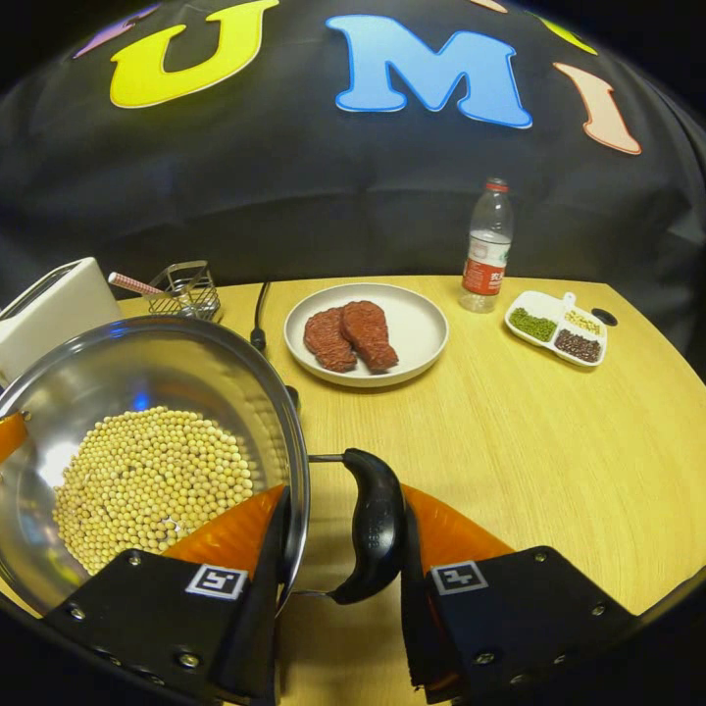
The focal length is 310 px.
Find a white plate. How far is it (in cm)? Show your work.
Pixel: (414, 317)
Endpoints: (284, 334), (447, 334)
Span in pixels = 447 - 284 = 163 px
Actual span: about 20.6 cm
Depth = focal length * actual span / span in pixels = 310 * 20.6 / 163 = 39.2 cm
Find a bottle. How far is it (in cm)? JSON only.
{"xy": [492, 212], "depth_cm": 33.8}
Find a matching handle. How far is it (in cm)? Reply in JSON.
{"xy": [379, 518], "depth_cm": 9.9}
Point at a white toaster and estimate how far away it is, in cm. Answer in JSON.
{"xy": [66, 305], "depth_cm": 27.8}
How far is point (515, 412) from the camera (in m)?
0.293
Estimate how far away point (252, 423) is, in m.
0.189
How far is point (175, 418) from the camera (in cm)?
22.0
